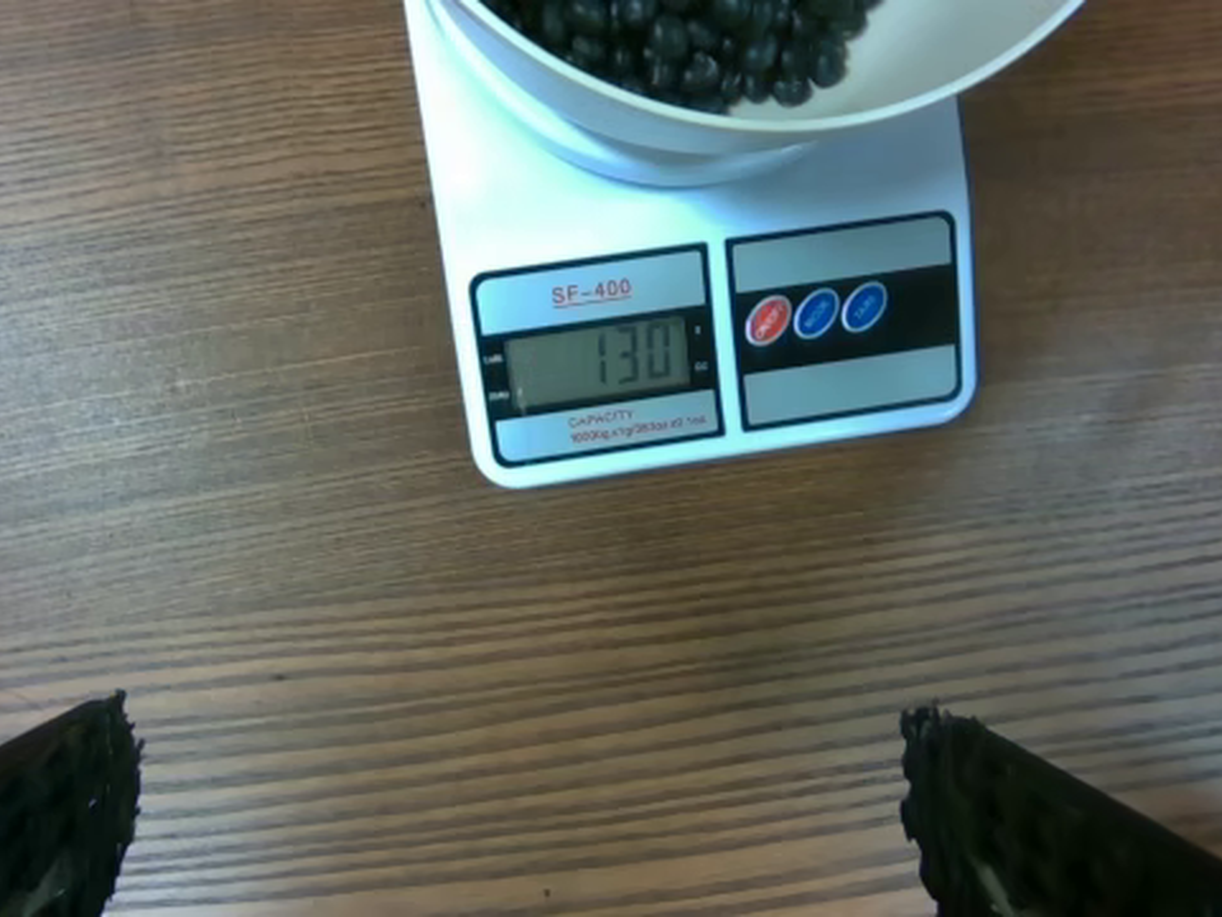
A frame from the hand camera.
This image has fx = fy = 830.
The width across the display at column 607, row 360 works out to 2 centimetres.
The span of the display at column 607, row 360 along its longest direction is 5 centimetres.
